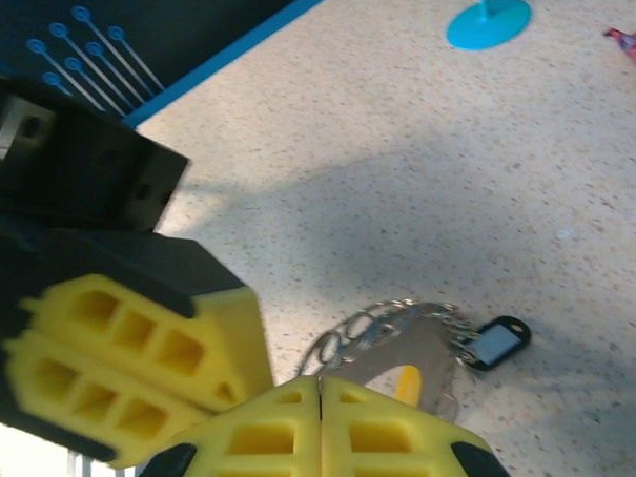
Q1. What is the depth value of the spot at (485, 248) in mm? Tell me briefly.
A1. 269 millimeters from the camera.

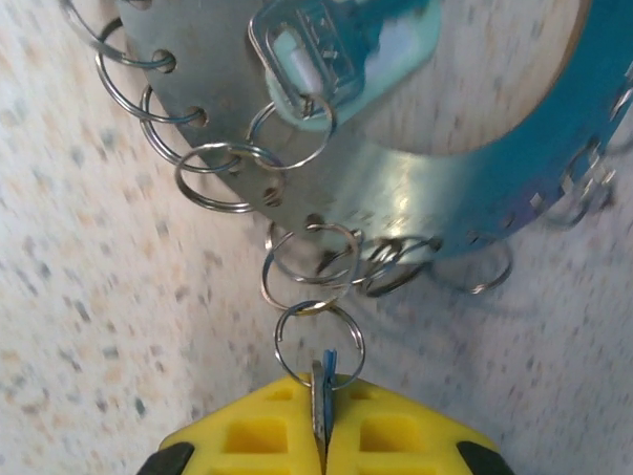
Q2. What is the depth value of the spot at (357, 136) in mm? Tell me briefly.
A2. 101 millimeters from the camera.

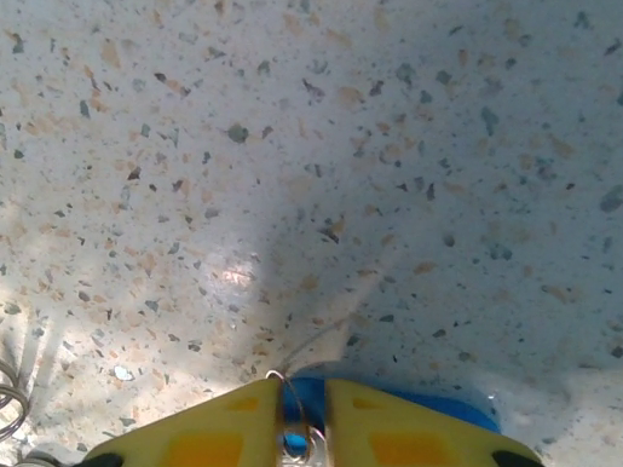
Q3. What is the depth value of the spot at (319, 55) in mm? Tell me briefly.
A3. 77 millimeters from the camera.

